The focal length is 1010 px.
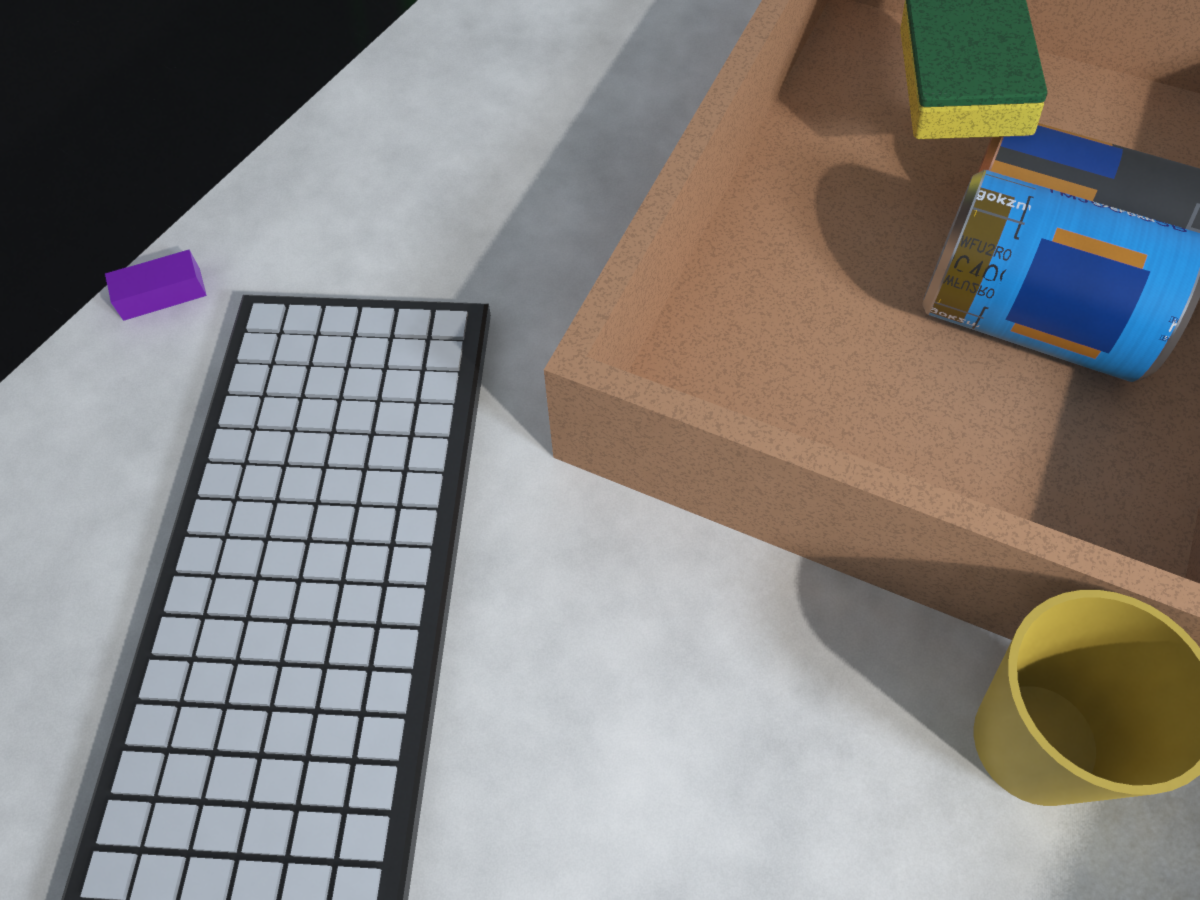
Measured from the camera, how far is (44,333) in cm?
162.8

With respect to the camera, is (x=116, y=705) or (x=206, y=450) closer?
(x=116, y=705)

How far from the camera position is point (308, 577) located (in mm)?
444

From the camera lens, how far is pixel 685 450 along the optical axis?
16.92 inches

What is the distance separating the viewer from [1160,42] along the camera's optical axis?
1.948 feet

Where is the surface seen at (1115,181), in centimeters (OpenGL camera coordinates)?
(25.9, 13.5, -50.6)

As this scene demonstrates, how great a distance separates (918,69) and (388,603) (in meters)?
0.371

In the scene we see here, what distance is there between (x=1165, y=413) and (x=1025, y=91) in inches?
6.79

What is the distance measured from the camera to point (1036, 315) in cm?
47.0

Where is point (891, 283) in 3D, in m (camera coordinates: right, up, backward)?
(0.156, 0.089, -0.538)

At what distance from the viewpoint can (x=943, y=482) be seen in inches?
18.80

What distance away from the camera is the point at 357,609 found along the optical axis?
1.426 feet

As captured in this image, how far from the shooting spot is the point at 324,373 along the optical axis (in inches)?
19.58

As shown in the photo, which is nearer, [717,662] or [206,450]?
[717,662]

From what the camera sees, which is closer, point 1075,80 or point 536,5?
point 1075,80

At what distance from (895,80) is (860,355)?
21.1cm

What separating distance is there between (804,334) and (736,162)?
0.388 feet

